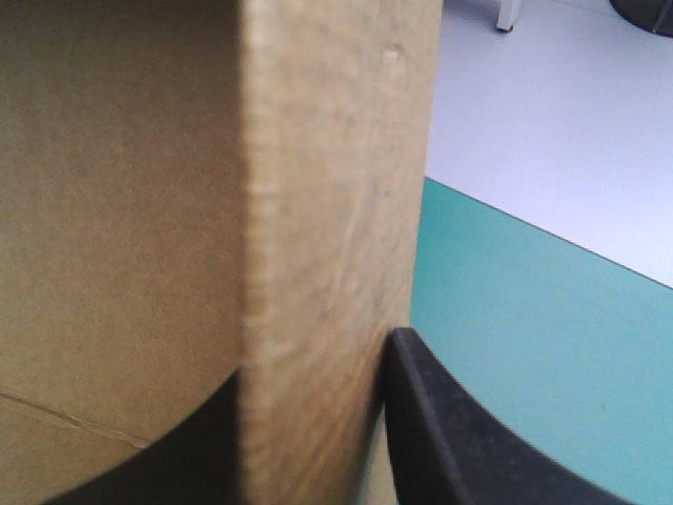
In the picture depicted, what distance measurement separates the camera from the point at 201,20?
0.15 meters

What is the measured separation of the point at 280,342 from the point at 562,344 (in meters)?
0.46

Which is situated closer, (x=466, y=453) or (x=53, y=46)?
(x=466, y=453)

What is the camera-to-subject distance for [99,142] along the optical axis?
0.17m

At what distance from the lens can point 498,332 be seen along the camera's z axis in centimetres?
47.8

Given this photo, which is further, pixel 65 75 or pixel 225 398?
pixel 65 75

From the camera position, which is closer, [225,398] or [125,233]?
[225,398]

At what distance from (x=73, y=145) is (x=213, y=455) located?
5.15 inches

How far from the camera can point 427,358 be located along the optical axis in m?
0.10

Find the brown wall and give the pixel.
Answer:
[325, 242]

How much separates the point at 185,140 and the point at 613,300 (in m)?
0.45

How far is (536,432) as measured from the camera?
427 millimetres

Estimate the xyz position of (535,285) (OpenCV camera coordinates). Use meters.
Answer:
(0.192, 0.055, 0.500)

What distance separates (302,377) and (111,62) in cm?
13.1

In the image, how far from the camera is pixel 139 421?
0.19 metres

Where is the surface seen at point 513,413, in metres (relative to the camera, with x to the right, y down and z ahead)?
(0.149, 0.155, 0.437)

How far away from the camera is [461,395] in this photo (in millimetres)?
89

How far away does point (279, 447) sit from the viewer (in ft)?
0.22
